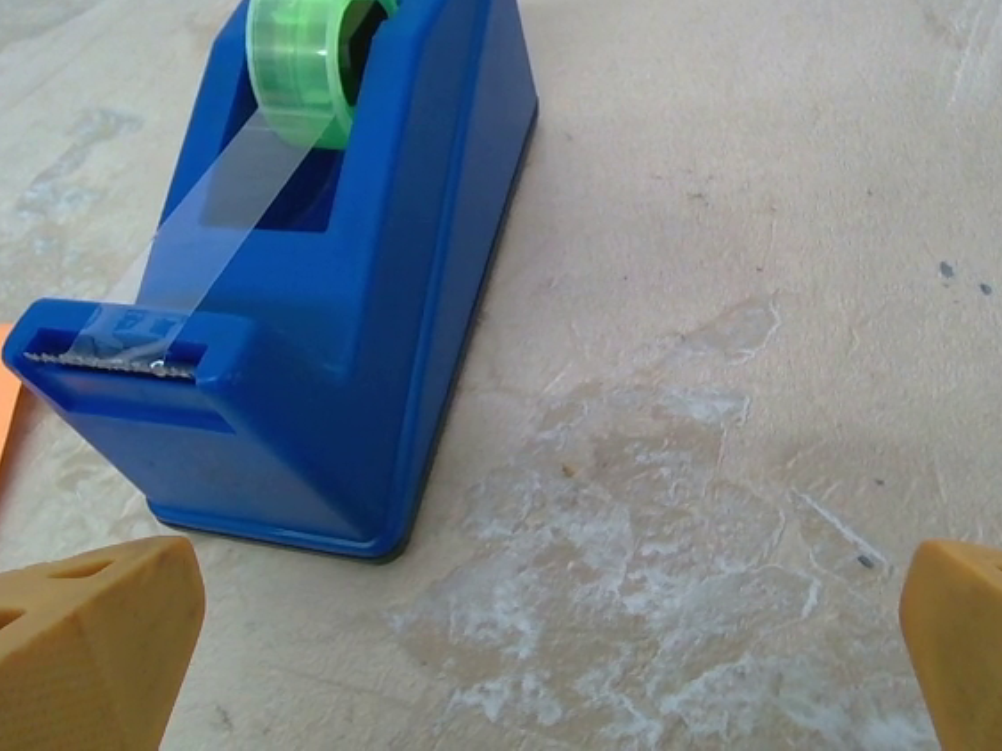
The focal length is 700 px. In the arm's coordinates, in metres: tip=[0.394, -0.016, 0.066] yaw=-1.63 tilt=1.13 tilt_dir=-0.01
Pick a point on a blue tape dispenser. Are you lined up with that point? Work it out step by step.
Blue tape dispenser: at (392, 253)
Spot straight below the gripper: (582, 659)
Gap right in the image ~ -0.033 m
Gap up in the image ~ 0.065 m
Image right, in the arm's axes = (cos(yaw), sin(yaw)) = (cos(-1.63), sin(-1.63)) = (-0.059, -0.998)
Image up, in the arm's axes = (-sin(yaw), cos(yaw)) = (0.998, -0.059)
Move = gap right * image right + gap up * image up = -0.033 * (-0.059, -0.998) + 0.065 * (0.998, -0.059) = (0.067, 0.029) m
Goal = tip + move = (0.394, -0.016) + (0.067, 0.029) = (0.461, 0.013) m
Length of the move = sqrt(0.067**2 + 0.029**2) = 0.073 m
Lined up (within 0.02 m)? 0.073 >= 0.02, so no
